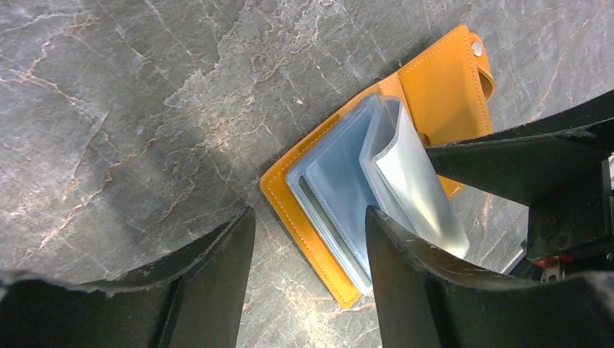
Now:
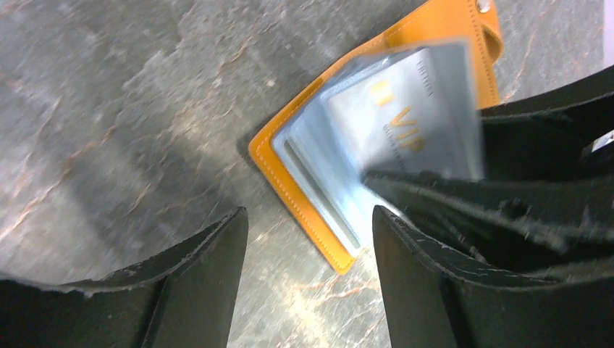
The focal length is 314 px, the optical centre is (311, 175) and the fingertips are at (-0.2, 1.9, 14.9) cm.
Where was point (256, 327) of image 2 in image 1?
[271, 335]
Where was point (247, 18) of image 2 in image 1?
[281, 39]
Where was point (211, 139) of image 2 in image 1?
[241, 153]
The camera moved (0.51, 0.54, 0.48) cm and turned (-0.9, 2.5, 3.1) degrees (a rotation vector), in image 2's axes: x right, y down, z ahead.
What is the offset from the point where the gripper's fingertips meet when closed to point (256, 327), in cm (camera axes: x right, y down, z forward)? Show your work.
Same point in image 1: (271, 335)
Lens distortion: small, but there's too little parallax to triangulate reliably
Depth by eye ≈ 16.8 cm
Right of the camera = (x − centre x) × depth ÷ focal length = (256 − 311) × 16.8 ÷ 314 = -2.9 cm
Down from the camera = (y − centre y) × depth ÷ focal length = (327 − 175) × 16.8 ÷ 314 = 8.1 cm
Offset = (right, down, depth) − fingertips = (-2.9, 8.1, 16.8) − (-0.2, 1.9, 14.9) = (-2.7, 6.2, 1.9) cm
Is that point where the fingertips would close? no
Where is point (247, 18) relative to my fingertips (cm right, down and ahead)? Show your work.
Same point in image 1: (281, 39)
Lens distortion: small
Corrected for the turn = (281, 39) rotated by (0.9, -2.5, -3.1) degrees = (259, 35)
Disparity in y = 35 − 18 = 17 px
Pixels from centre = 35 − 175 = -140 px
Depth = (focal length × move down − pixels from centre × move ahead) ÷ disparity = (314 × 0.54 − (-140) × 0.48) ÷ 17 = (169.56 − (-67.2)) ÷ 17 = 236.76 ÷ 17 = 13.9 cm
Right of the camera = (x − centre x) × depth ÷ focal length = (247 − 311) × 13.9 ÷ 314 = -2.8 cm
Down from the camera = (y − centre y) × depth ÷ focal length = (18 − 175) × 13.9 ÷ 314 = -7.0 cm
Offset = (right, down, depth) − fingertips = (-2.8, -7.0, 13.9) − (-0.2, 1.9, 14.9) = (-2.6, -8.9, -1.0) cm
Is that point where the fingertips would close? no
